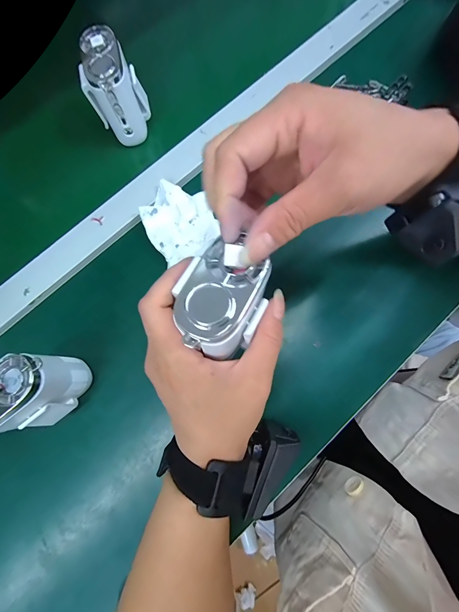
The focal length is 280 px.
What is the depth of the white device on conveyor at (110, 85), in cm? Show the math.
Endpoints: (81, 33), (144, 141)
True size ≈ 13.4 cm
Apparent size = √((144 − 81)² + (141 − 33)²) = 125 px
Distance from the camera = focal length × true size / apparent size = 280 × 13.4 / 125 = 30.0 cm
